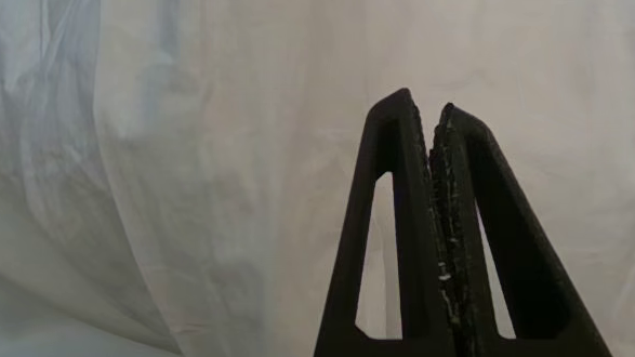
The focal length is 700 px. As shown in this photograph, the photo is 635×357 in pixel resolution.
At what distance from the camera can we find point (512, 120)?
0.999ft

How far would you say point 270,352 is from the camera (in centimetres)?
25.7

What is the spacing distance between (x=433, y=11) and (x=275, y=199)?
14.6cm

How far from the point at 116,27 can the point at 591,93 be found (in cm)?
20.0

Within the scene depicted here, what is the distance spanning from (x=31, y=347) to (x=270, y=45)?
35.3cm

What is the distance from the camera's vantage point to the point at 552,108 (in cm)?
30.3

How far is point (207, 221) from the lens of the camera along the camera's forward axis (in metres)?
0.242

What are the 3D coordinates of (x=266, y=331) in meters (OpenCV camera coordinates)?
(-0.018, 0.054, 0.252)

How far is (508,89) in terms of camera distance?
0.309m

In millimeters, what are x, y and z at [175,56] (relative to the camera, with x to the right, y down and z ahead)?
(-45, -39, 225)

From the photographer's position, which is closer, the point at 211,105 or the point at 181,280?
the point at 211,105

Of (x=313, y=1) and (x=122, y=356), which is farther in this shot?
(x=122, y=356)

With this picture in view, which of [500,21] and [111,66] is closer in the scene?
[111,66]

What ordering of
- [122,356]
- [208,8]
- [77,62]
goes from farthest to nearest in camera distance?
[122,356], [77,62], [208,8]

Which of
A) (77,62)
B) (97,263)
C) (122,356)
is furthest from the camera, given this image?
(122,356)

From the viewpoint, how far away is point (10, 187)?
39.7 cm

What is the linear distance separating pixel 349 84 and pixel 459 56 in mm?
84

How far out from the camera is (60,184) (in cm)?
27.8

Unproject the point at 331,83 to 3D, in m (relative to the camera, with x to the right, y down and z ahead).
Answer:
(0.005, -0.034, 0.250)

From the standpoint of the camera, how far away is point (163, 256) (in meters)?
0.259

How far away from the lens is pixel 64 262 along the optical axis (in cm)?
41.8

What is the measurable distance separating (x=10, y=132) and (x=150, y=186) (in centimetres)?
12.1

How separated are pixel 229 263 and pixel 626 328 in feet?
0.613
